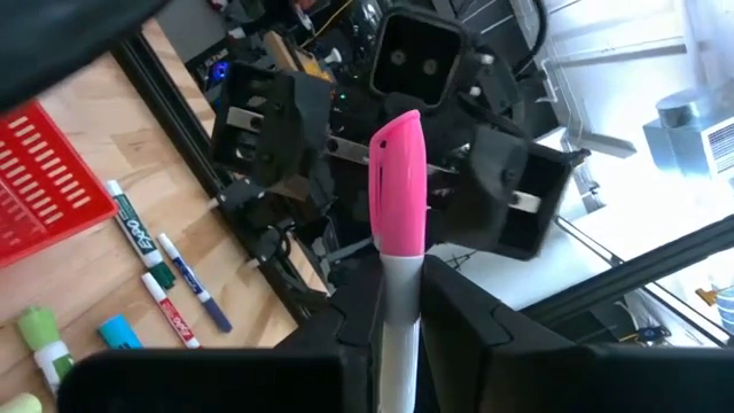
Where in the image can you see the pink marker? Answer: 398,195
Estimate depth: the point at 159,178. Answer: around 470 mm
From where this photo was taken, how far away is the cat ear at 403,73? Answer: The camera can't see the cat ear from here.
